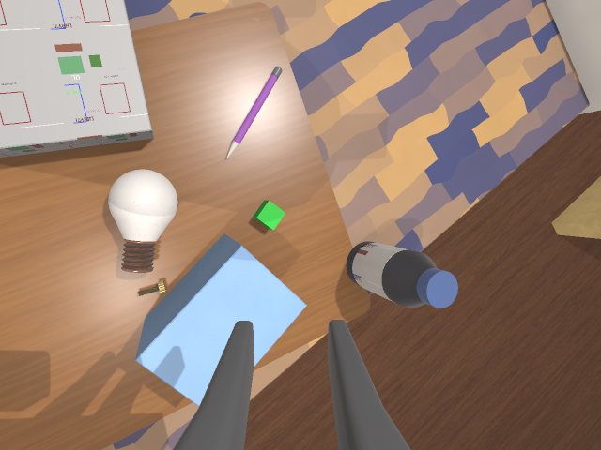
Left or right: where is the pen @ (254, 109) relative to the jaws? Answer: Left.
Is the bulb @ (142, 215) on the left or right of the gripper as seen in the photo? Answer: Left.
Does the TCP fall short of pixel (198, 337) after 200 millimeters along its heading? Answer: No.
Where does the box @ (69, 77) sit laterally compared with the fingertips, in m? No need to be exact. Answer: 0.16 meters left.
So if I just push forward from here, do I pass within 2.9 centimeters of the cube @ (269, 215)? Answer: No.
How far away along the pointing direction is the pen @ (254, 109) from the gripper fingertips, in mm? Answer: 282 millimeters.
